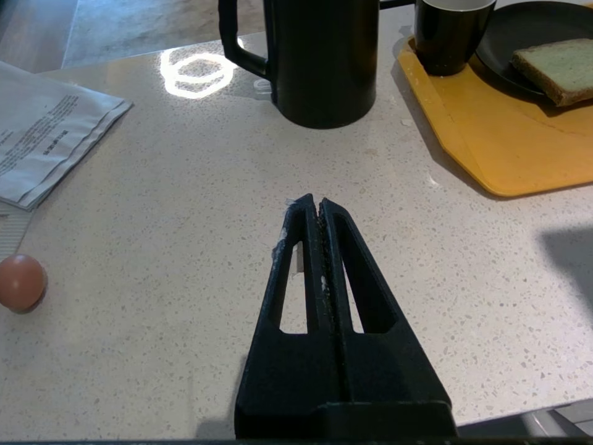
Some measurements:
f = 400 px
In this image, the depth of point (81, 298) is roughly 41.8 centimetres.
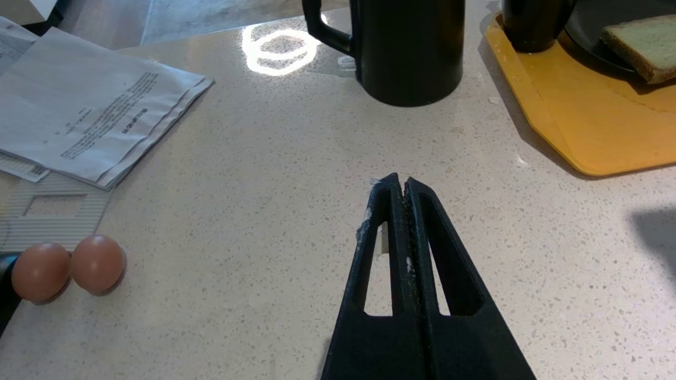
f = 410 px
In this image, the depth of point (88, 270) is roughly 43.0 centimetres.
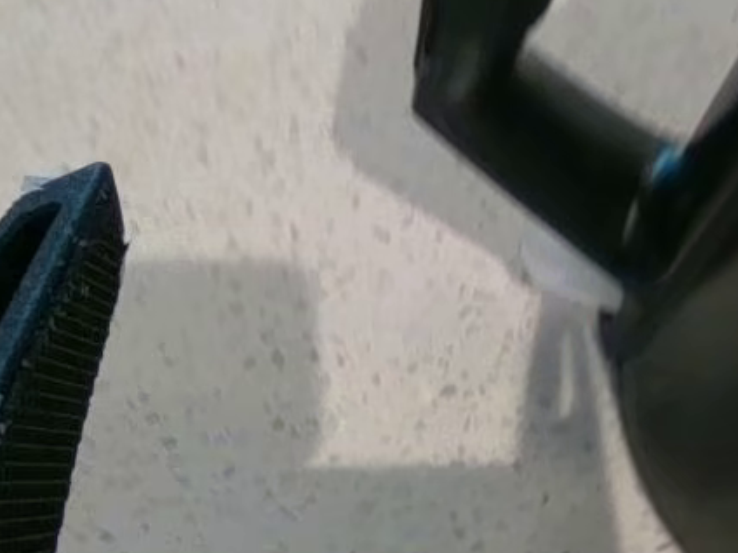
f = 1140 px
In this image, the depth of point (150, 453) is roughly 28.0 centimetres.
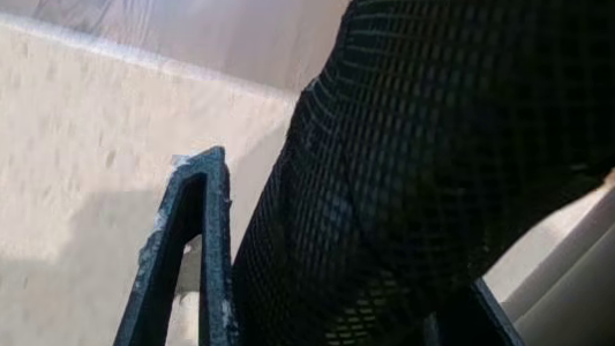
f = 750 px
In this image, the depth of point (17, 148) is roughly 30.9 centimetres.
